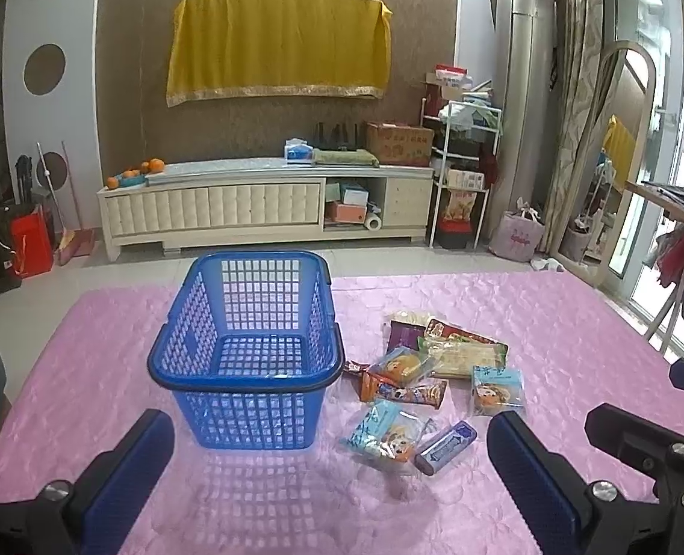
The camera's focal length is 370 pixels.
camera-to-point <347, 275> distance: 1.59 meters
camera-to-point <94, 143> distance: 1.51 meters
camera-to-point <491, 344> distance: 0.49 meters
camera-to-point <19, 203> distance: 1.38 meters
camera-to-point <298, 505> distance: 0.28 meters
